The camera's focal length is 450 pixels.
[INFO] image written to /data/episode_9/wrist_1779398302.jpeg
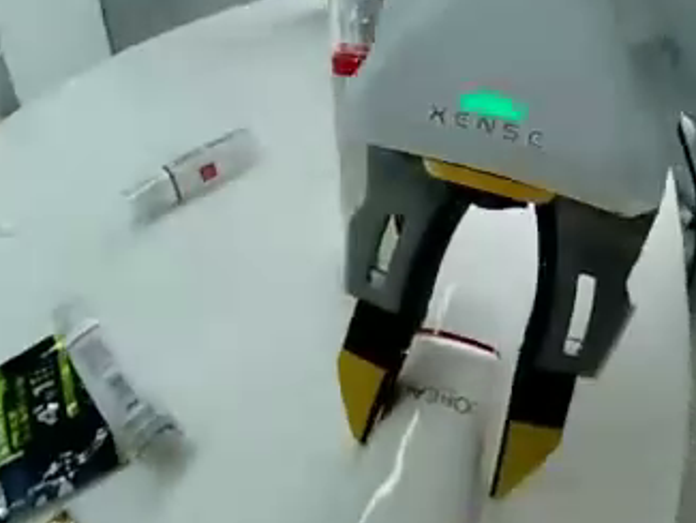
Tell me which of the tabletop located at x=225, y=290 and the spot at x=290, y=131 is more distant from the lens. the spot at x=290, y=131
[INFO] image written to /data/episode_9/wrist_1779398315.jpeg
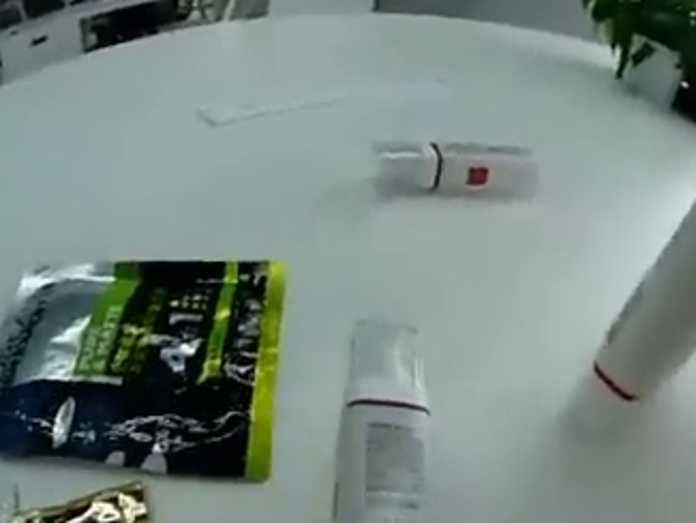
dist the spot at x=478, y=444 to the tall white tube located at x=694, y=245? 4.4 in
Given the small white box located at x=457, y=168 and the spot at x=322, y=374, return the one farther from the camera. the small white box located at x=457, y=168
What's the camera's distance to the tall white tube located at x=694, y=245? 4.2 in
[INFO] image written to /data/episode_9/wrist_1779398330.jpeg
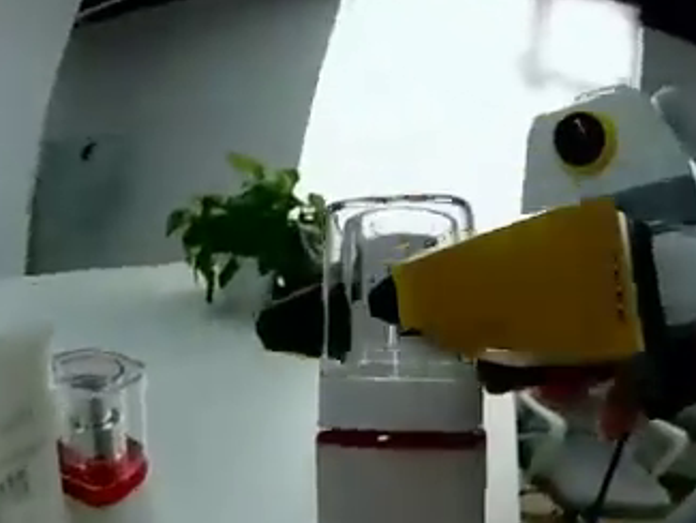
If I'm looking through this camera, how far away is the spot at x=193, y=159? 108.8 in
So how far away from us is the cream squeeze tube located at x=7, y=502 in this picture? 3.7 in
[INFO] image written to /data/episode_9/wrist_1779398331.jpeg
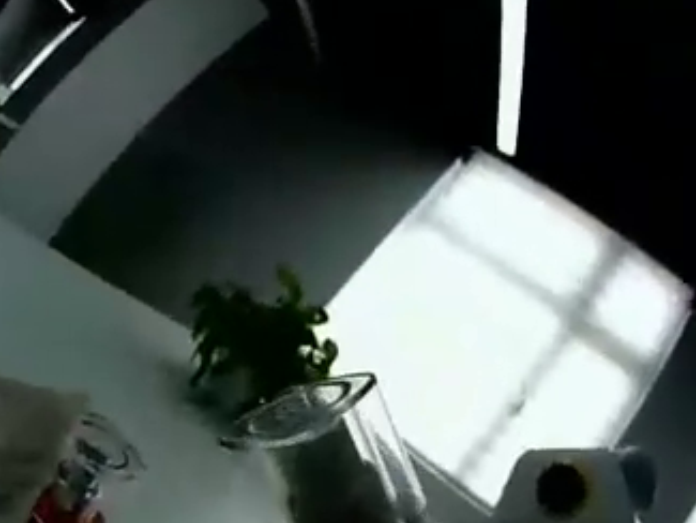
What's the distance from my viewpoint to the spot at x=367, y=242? 108.9 in
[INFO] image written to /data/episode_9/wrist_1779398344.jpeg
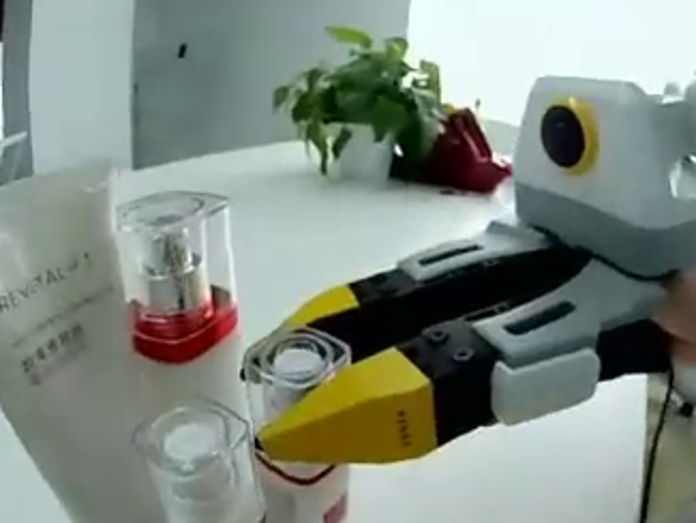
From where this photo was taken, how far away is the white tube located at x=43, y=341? 4.0 in
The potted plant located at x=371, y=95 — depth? 34.7 in
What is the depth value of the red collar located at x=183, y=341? 5.6 in
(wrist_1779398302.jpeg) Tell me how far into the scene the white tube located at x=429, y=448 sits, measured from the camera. 7.3 in
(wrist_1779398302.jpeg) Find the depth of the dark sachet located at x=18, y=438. 7.7 in
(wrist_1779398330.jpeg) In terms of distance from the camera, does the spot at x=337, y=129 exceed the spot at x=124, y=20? nope
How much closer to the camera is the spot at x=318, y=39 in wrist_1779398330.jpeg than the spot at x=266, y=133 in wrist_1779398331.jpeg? 24.4 in
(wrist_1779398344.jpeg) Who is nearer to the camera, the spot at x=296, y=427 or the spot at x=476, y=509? the spot at x=296, y=427
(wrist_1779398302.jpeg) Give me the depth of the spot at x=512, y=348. 8.9 in
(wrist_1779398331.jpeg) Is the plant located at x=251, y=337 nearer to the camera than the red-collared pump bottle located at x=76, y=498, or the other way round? the red-collared pump bottle
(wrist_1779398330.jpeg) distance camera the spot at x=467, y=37 91.7 in
